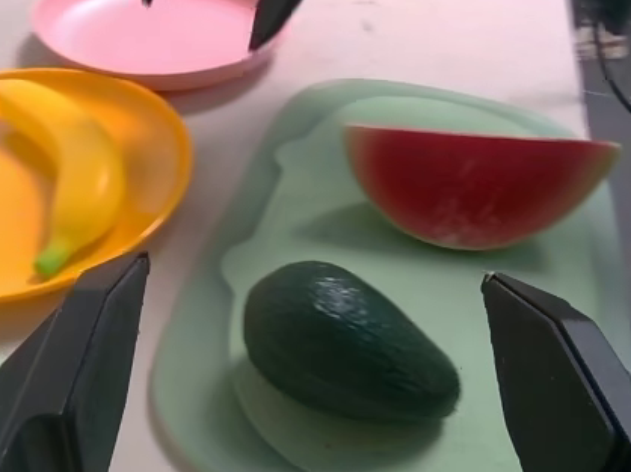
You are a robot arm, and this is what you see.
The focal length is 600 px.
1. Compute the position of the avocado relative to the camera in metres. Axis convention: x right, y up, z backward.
(0.023, -0.032, -0.213)
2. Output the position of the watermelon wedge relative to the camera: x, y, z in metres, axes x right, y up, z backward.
(0.094, 0.031, -0.296)
